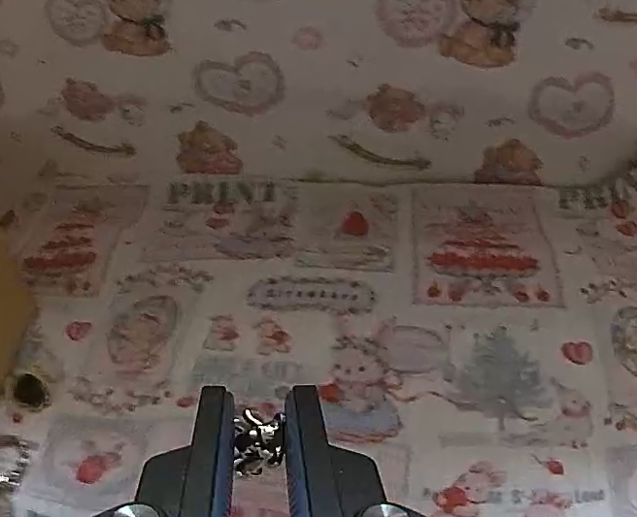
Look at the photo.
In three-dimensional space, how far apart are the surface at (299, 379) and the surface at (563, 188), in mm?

About 145 millimetres.

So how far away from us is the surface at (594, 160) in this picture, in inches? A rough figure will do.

Estimated at 9 inches.

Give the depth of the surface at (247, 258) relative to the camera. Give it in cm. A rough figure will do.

It's 23 centimetres away.

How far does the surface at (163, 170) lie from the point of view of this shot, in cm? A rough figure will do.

I'd estimate 27 centimetres.

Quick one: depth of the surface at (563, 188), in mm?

Approximately 244 millimetres.

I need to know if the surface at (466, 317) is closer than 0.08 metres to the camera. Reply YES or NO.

NO

